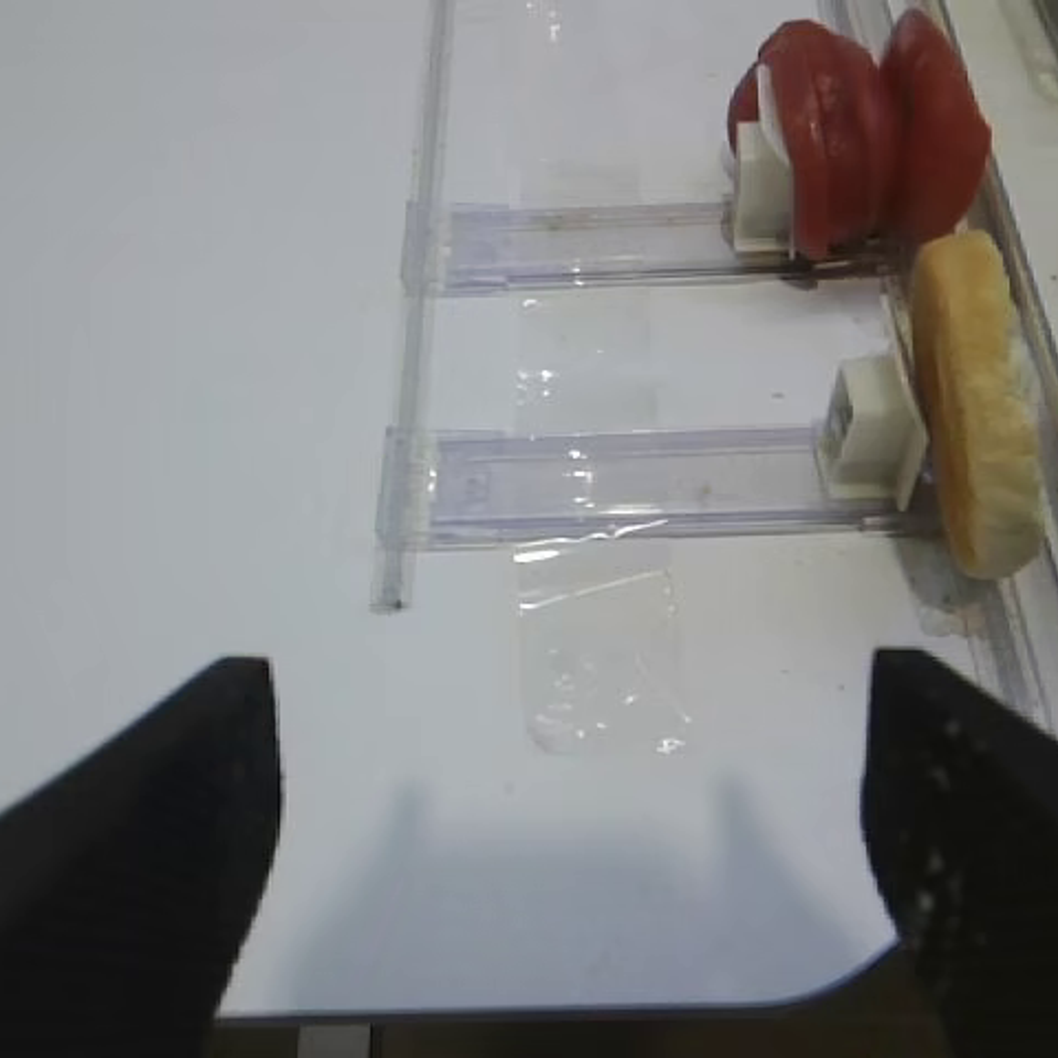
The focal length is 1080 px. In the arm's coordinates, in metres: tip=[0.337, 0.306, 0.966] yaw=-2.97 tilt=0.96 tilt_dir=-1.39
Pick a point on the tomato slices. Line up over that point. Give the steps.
Tomato slices: at (862, 133)
Going straight down, the gripper lands at: (578, 978)
Gap right in the image ≈ 0.089 m
Gap up in the image ≈ 0.223 m
Image right, in the arm's axes = (cos(yaw), sin(yaw)) = (cos(-2.97), sin(-2.97)) = (-0.985, -0.171)
Image up, in the arm's axes = (-sin(yaw), cos(yaw)) = (0.171, -0.985)
Move = gap right × image right + gap up × image up = 0.089 × (-0.985, -0.171) + 0.223 × (0.171, -0.985) = (-0.050, -0.235) m
Goal = tip + move = (0.337, 0.306) + (-0.050, -0.235) = (0.287, 0.071) m
Length of the move = √((-0.050)² + (-0.235)²) = 0.240 m
Lined up before moving (within 0.02 m)? 0.240 ≥ 0.02, so no
